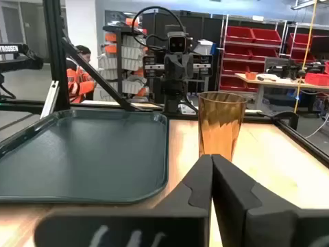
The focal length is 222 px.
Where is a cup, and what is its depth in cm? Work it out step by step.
Location: (221, 127)
Endpoints: (199, 122), (240, 128)
Size in the image = √((240 - 199)² + (128 - 122)²) = 41 px
True size ≈ 7.5 cm
Distance = focal length × true size / size in the image = 222 × 7.5 / 41 = 40.6 cm
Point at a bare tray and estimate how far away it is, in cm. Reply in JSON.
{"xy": [71, 154], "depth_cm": 47.6}
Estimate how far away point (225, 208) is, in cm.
7.7
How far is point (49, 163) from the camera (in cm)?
43.4
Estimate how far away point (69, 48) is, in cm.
65.2
